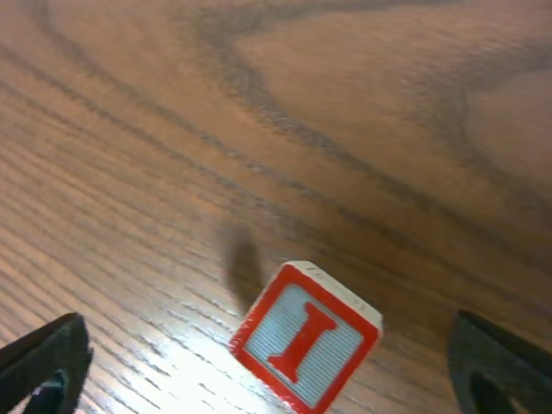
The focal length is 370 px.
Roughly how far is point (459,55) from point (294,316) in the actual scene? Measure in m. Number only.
0.098
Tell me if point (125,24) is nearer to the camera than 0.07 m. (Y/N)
N
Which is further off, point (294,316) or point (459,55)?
point (459,55)
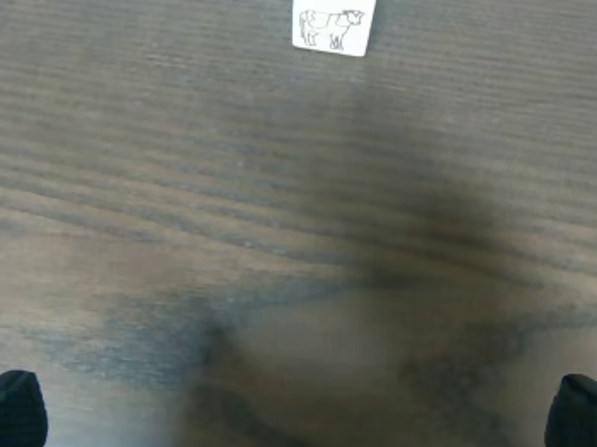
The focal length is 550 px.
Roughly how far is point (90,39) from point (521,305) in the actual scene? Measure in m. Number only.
0.196
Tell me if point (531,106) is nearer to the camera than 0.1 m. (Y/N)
N
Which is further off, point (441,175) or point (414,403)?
point (441,175)
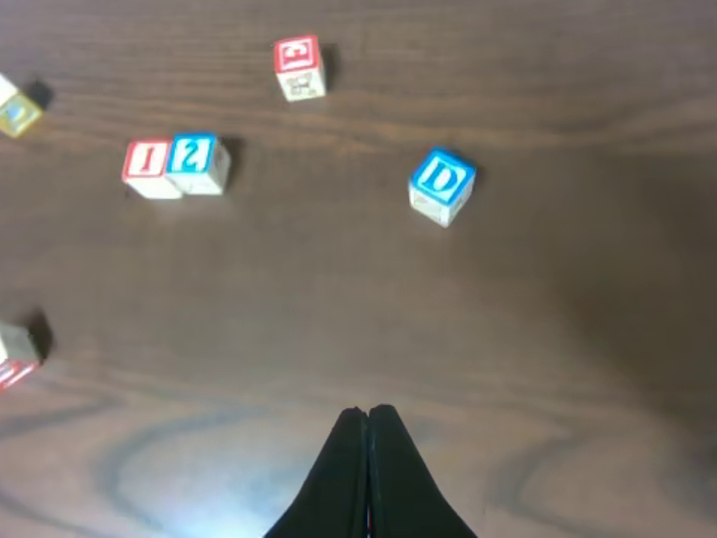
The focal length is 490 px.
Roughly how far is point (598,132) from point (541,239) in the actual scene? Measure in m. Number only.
0.088
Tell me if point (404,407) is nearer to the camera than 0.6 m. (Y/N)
Y
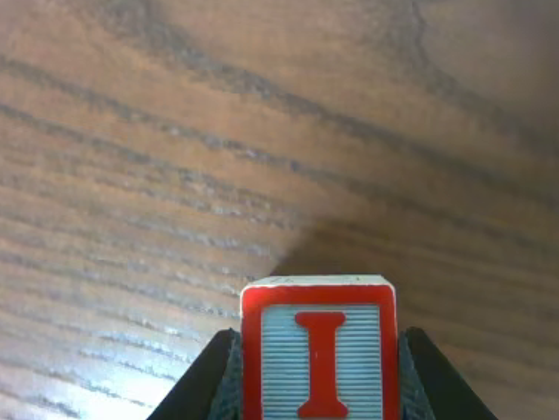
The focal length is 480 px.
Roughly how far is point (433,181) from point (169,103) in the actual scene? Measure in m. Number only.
0.072
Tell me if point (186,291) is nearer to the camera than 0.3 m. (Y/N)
Y
